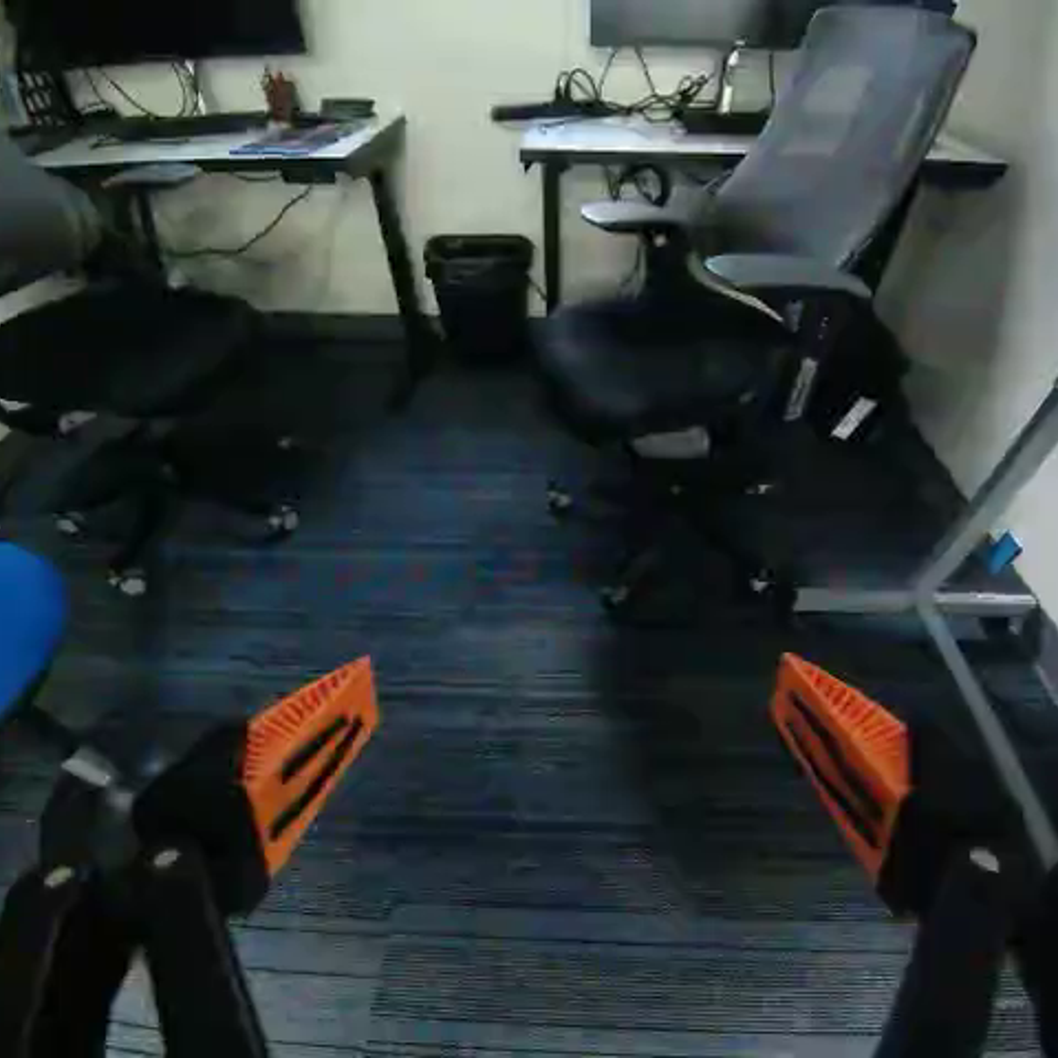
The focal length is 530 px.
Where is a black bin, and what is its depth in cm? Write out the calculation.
Pixel: (483, 292)
Edge pixels: (435, 298), (527, 298)
Span in the image = 527 − 435 = 92 px
Actual span ≈ 33.2 cm
Distance from the camera = focal length × actual span ÷ span in the image = 530 × 33.2 ÷ 92 = 191.3 cm
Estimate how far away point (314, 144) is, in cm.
138.1
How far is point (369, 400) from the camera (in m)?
1.89
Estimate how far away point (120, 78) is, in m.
1.60
